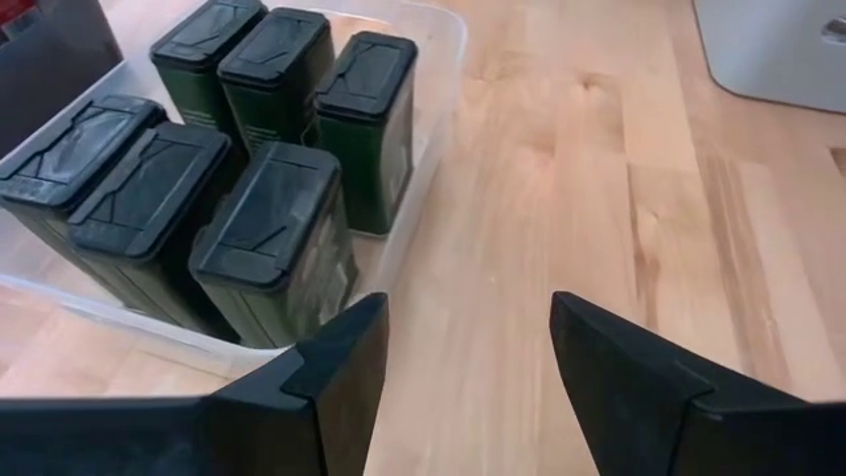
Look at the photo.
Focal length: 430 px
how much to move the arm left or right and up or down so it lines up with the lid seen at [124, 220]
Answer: 104 mm left, then 17 mm up
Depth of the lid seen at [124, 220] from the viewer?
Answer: 131 mm
